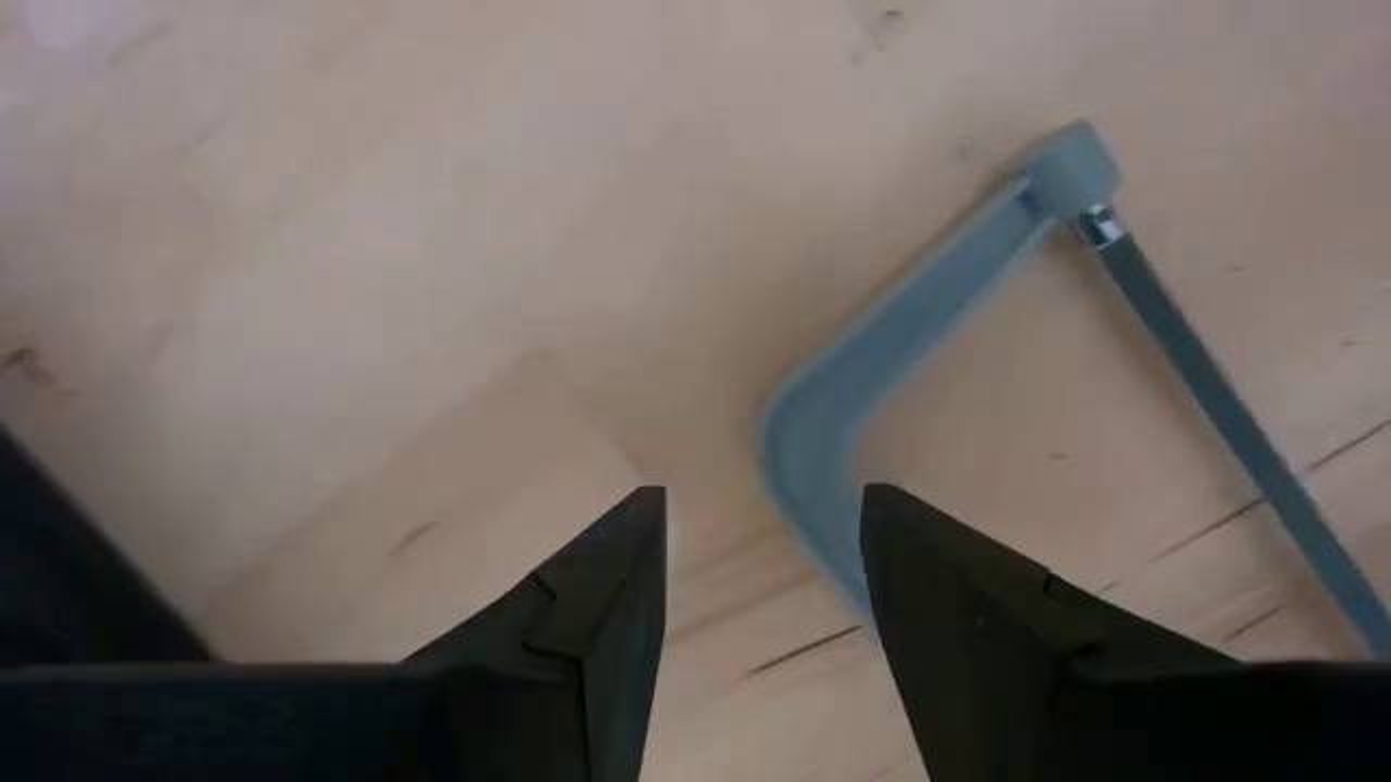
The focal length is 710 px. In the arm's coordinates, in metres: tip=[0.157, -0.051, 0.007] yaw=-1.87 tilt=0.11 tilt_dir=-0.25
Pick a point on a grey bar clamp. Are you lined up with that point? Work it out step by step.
Grey bar clamp: pixel (861, 374)
Where the gripper would land: (757, 474)
Gap right in the image ~ 0.018 m
Gap up in the image ~ 0.019 m
Image right, in the arm's axes = (cos(yaw), sin(yaw)) = (cos(-1.87), sin(-1.87)) = (-0.295, -0.956)
Image up, in the arm's axes = (-sin(yaw), cos(yaw)) = (0.956, -0.295)
Move = gap right * image right + gap up * image up = 0.018 * (-0.295, -0.956) + 0.019 * (0.956, -0.295) = (0.013, -0.023) m
New position = tip + move = (0.157, -0.051) + (0.013, -0.023) = (0.170, -0.074) m
Length of the move = sqrt(0.013**2 + (-0.023)**2) = 0.026 m
Lined up (within 0.02 m)? 0.026 >= 0.02, so no
